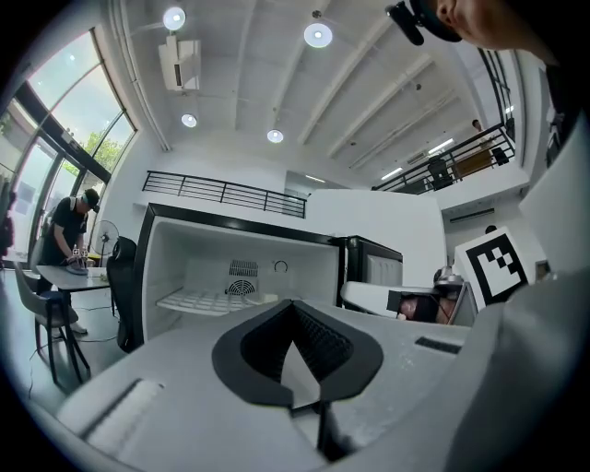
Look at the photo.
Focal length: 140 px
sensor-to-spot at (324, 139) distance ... 4.8 m.
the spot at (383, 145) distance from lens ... 4.3 m.
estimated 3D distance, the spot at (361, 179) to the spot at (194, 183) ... 6.9 m.
